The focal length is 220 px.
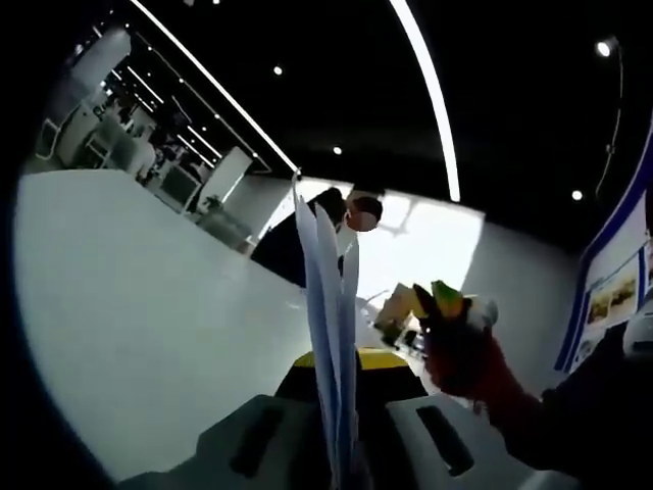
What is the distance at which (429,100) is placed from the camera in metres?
1.924

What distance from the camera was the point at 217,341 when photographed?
18.1 cm

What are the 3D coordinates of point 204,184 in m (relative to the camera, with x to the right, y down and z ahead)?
(-3.388, -1.541, 4.374)

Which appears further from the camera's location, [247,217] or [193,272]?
[247,217]

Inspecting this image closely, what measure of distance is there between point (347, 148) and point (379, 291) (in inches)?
96.51

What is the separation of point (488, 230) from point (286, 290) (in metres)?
2.718

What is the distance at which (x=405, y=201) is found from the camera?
3.333 metres

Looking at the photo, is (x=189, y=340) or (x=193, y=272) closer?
(x=189, y=340)

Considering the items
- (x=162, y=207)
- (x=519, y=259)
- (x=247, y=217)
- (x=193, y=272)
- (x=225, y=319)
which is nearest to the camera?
(x=225, y=319)

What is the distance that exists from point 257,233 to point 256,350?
4.739 metres

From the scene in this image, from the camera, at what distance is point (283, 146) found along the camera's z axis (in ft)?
14.269

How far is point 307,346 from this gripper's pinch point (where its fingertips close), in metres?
0.270

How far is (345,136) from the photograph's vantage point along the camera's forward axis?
127.63 inches

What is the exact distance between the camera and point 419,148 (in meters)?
2.693

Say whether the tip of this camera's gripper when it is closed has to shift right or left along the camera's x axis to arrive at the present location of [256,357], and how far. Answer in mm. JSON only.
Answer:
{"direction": "left", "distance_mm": 93}

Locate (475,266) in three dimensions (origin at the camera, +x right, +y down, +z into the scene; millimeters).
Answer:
(1630, 244, 2260)

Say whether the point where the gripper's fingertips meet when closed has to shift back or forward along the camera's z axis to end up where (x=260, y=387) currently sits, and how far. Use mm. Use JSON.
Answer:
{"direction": "forward", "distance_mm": 30}

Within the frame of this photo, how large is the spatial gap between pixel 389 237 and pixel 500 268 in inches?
64.48

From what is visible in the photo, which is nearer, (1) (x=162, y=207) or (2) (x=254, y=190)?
(1) (x=162, y=207)

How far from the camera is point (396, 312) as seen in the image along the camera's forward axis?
166.4 cm

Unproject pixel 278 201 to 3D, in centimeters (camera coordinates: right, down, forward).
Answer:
(-152.5, -107.7, 491.4)

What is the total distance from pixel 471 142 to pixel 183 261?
9.414 feet

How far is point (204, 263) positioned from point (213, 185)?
5335 mm

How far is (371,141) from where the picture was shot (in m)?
3.075

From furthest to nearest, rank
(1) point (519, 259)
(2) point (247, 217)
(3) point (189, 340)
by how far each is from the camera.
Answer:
(2) point (247, 217) > (1) point (519, 259) > (3) point (189, 340)

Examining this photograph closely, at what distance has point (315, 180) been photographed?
4755 millimetres

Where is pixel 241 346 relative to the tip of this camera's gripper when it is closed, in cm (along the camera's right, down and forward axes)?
(-11.2, 6.3, 8.3)
